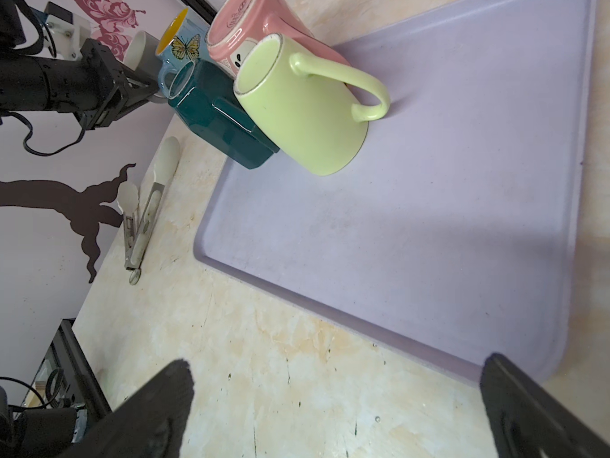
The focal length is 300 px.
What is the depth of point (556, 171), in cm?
18.1
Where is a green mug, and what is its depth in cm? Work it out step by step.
Location: (292, 93)
Endpoints: (247, 54), (363, 140)
Size in the image = √((363 - 247)² + (140 - 54)²) = 144 px
Real size ≈ 12.1 cm
Depth = focal length · real size / size in the image = 300 · 12.1 / 144 = 25.2 cm
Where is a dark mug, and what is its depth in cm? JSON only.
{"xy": [203, 100], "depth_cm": 30.7}
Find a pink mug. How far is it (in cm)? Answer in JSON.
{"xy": [254, 15], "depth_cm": 26.1}
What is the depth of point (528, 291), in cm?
16.7
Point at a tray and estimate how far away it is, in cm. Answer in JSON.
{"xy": [421, 246], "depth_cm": 21.4}
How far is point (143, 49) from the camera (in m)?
0.460
